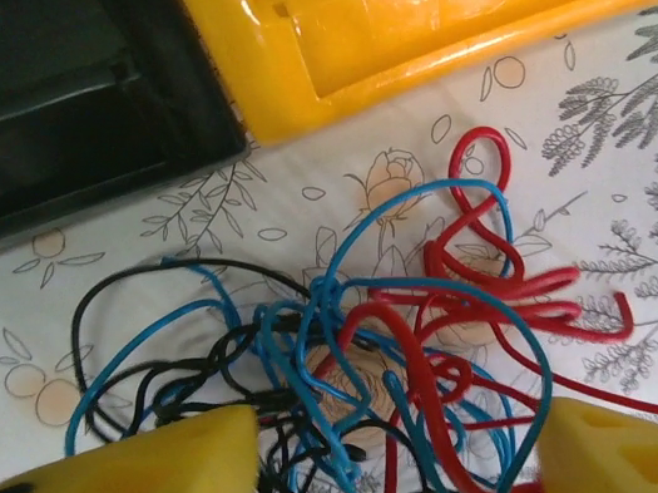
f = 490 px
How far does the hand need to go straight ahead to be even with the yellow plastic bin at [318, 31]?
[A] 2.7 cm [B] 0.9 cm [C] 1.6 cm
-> [A]
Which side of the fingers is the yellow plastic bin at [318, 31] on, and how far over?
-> 1.4 cm to the left.
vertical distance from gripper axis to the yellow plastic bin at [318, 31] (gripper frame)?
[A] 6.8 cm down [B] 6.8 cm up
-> [B]
